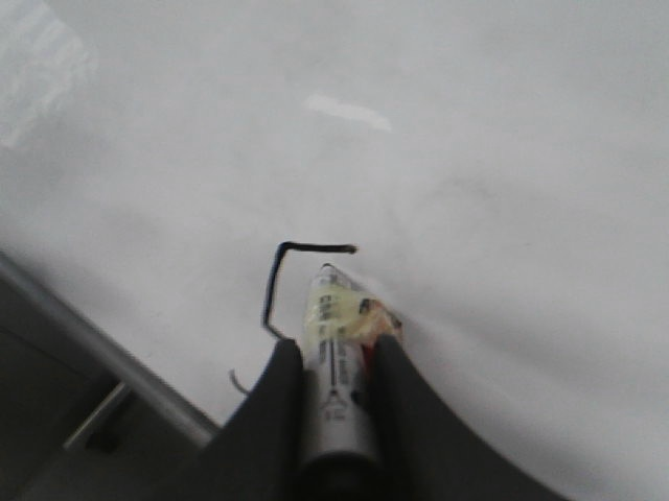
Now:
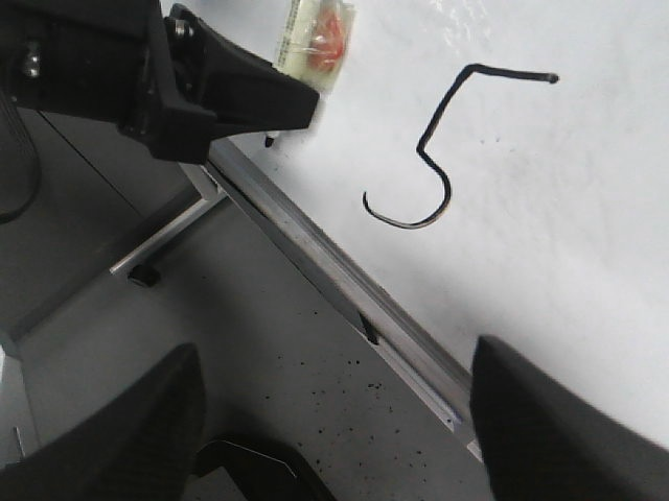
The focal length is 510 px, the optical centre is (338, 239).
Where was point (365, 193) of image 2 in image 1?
[233, 371]
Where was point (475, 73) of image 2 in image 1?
[289, 250]
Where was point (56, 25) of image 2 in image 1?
moved
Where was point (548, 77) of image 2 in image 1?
[347, 248]
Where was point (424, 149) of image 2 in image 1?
[270, 322]
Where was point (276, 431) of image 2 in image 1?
out of view
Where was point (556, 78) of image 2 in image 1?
[354, 249]
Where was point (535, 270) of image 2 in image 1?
hidden
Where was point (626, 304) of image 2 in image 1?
hidden
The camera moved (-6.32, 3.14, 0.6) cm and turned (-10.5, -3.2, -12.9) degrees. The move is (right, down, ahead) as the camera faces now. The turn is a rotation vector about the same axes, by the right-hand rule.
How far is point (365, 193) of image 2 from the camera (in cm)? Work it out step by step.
Match in image 1: (233, 371)
Lens distortion: small
With the camera's turn undone = (233, 371) rotated by (10.5, 3.2, 12.9) degrees = (249, 252)
Disparity in x = 249 - 365 = -116 px
Pixels from centre = 249 - 338 = -89 px
Depth = (focal length * move right - pixels from centre * move ahead) / disparity = (510 * (-6.32) - (-89) * 0.6) / (-116) = (-3223.2 - (-53.4)) / (-116) = -3169.8 / (-116) = 27.3 cm
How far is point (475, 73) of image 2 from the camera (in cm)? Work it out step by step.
Match in image 1: (289, 250)
Lens distortion: small
With the camera's turn undone = (289, 250) rotated by (10.5, 3.2, 12.9) degrees = (326, 149)
Disparity in x = 326 - 475 = -149 px
Pixels from centre = 326 - 338 = -12 px
Depth = (focal length * move right - pixels from centre * move ahead) / disparity = (510 * (-6.32) - (-12) * 0.6) / (-149) = (-3223.2 - (-7.2)) / (-149) = -3216 / (-149) = 21.6 cm
